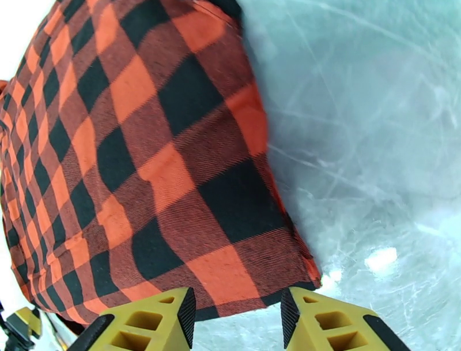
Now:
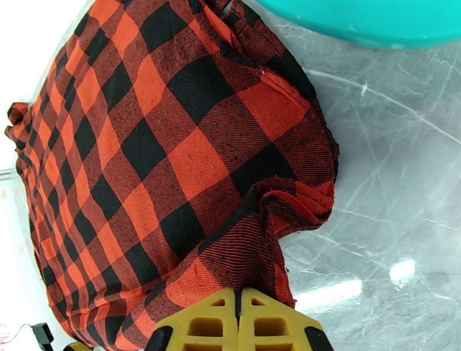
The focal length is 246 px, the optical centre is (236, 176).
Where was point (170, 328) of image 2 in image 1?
on the gripper
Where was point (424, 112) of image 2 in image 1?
[367, 16]
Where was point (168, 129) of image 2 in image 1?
[117, 57]
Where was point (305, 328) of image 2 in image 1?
on the gripper
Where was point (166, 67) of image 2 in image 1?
[123, 8]
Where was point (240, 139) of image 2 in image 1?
[177, 51]
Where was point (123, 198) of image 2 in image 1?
[74, 134]
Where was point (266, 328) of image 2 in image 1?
on the gripper
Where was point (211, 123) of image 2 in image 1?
[153, 43]
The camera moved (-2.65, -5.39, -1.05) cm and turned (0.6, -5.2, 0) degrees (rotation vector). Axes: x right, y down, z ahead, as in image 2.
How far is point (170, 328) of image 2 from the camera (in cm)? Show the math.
In image 1: it moves with the camera, so can't triangulate
Estimated depth: about 5.9 cm
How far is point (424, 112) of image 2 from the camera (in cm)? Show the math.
In image 1: (367, 16)
Lens distortion: too large to triangulate
Estimated depth: about 10.5 cm
